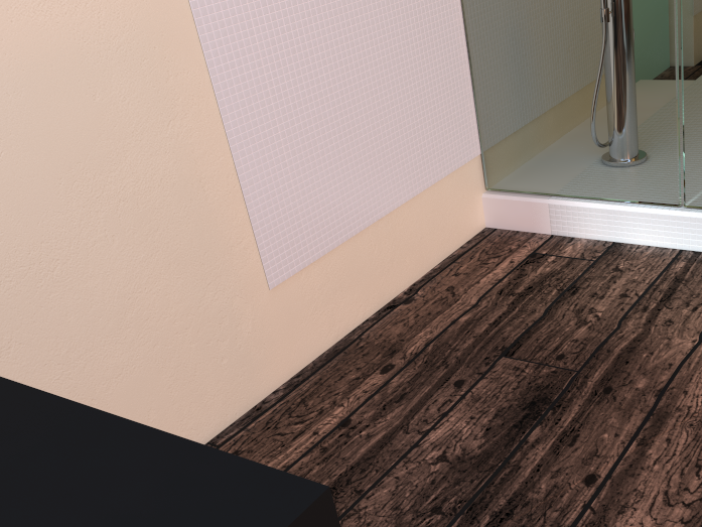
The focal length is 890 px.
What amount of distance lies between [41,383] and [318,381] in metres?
0.76

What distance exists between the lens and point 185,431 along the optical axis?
2.08m

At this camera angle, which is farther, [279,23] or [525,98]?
[525,98]

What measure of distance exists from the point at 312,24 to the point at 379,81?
0.31 m

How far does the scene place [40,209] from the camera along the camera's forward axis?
5.57 ft

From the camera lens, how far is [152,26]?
72.7 inches

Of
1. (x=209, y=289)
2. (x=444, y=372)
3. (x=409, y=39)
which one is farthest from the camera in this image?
(x=409, y=39)

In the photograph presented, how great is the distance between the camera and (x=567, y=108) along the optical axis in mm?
2675

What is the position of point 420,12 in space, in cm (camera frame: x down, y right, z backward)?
(-72, 20, -257)

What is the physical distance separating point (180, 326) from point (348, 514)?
0.56 m

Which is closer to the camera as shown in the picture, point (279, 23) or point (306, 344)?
point (279, 23)

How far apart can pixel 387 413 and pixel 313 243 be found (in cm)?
49

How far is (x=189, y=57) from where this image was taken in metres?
1.93

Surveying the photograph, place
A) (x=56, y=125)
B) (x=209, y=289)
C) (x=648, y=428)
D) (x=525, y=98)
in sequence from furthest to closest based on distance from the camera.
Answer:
(x=525, y=98) > (x=209, y=289) > (x=648, y=428) > (x=56, y=125)

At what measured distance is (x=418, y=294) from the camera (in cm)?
266

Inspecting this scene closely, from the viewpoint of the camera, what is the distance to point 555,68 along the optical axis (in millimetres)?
2639

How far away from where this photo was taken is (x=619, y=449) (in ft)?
6.07

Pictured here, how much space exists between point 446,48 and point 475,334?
0.90 meters

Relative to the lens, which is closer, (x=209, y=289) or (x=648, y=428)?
(x=648, y=428)

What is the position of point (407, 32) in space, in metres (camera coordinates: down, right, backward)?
(-0.66, 0.16, -2.53)

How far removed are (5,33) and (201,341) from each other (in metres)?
0.79

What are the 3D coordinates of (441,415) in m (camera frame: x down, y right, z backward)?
(0.36, 0.21, -2.07)

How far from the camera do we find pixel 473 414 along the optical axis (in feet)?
6.75
